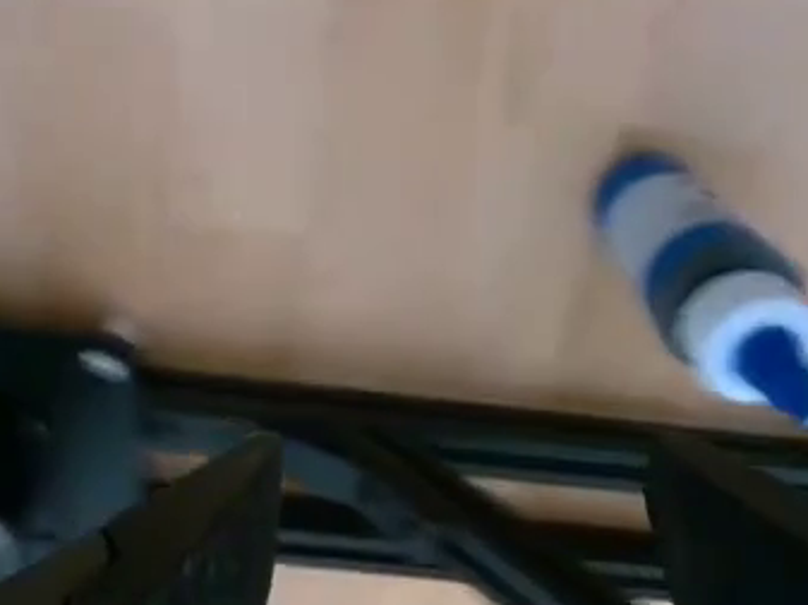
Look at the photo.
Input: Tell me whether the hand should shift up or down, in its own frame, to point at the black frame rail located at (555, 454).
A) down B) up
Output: A
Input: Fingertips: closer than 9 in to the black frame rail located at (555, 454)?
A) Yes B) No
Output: A
